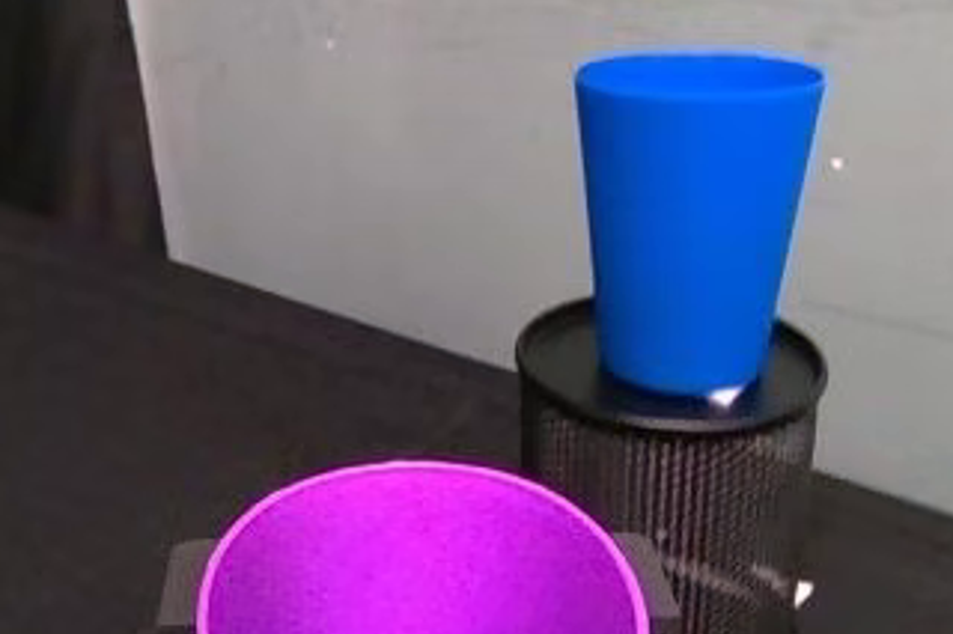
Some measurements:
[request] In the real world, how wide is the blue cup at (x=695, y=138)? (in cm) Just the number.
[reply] 5.0
